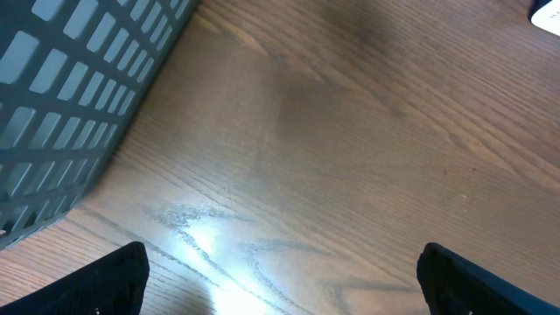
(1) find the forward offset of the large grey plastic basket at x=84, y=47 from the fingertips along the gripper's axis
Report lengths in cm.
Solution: Estimated 12 cm.
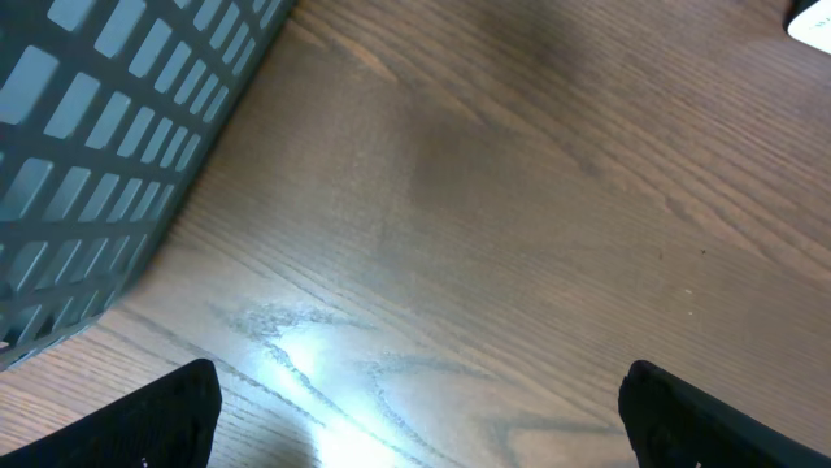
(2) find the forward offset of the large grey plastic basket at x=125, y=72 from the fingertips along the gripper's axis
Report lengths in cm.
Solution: Estimated 12 cm.
